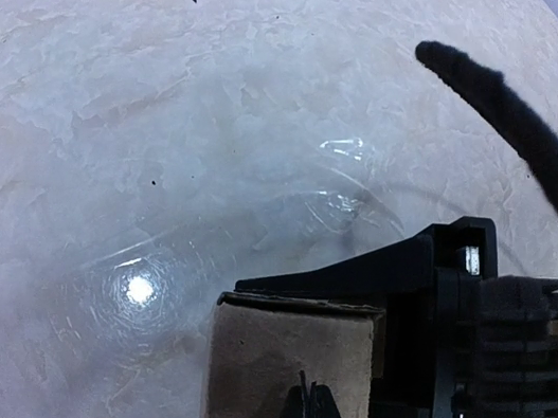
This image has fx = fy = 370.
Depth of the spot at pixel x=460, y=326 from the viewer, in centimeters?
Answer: 11.2 cm
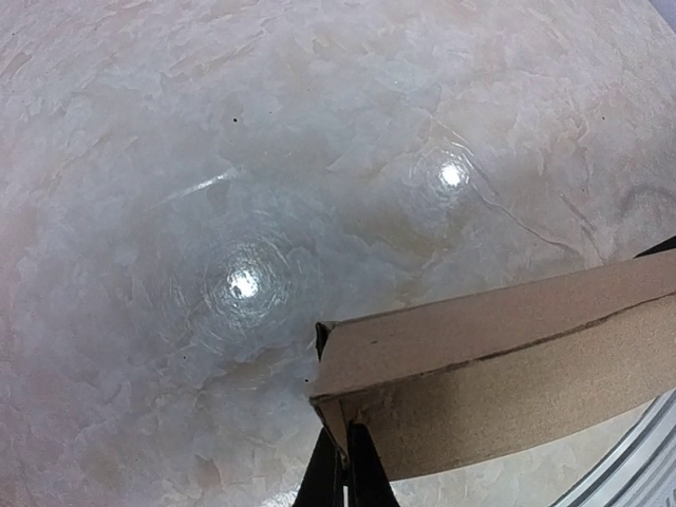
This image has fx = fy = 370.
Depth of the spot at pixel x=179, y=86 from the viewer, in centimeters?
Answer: 22.0 cm
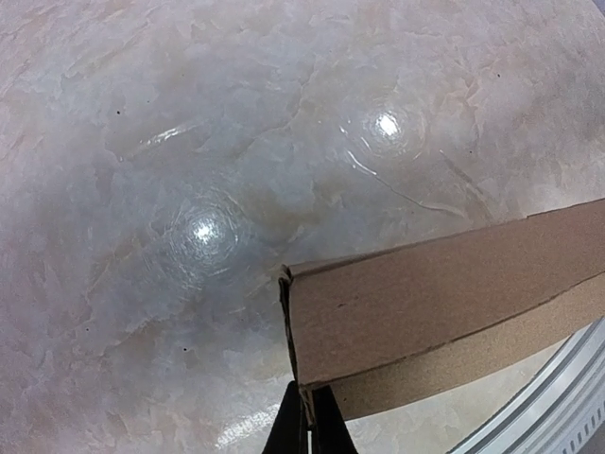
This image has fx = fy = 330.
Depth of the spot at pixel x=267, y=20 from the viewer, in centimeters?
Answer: 21.2 cm
